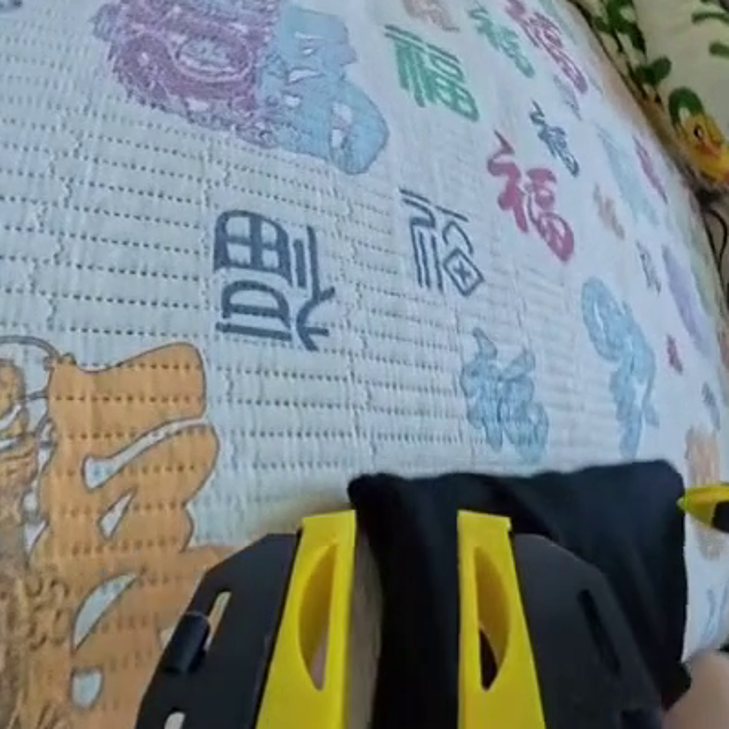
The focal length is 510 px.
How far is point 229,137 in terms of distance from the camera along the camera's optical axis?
0.893 ft

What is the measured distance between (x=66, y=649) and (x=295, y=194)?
9.63 inches

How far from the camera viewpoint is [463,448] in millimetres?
300

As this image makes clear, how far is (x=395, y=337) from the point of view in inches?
11.58

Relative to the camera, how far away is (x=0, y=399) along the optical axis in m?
0.167

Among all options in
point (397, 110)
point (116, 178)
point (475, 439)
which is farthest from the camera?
point (397, 110)

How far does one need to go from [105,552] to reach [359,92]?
333 millimetres

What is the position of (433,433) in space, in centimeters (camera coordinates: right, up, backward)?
(3.9, -3.9, -29.0)

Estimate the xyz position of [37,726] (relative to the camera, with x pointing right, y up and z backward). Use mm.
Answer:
(-119, -115, -128)

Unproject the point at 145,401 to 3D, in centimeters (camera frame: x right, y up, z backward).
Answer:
(-8.8, -1.1, -20.0)

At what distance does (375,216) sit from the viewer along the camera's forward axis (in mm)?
318

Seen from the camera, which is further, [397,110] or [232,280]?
[397,110]

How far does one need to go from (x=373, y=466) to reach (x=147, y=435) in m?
0.113

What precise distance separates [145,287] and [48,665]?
0.155 m

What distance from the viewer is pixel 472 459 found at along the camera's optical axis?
301mm

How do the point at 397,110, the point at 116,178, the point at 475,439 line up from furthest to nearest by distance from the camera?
the point at 397,110 → the point at 475,439 → the point at 116,178

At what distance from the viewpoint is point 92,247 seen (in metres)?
0.209

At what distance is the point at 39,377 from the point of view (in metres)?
0.179

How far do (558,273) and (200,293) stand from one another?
323 mm

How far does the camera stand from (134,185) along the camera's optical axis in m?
0.230

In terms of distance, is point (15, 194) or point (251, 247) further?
point (251, 247)

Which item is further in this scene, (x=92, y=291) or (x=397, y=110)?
(x=397, y=110)

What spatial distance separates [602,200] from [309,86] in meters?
0.405
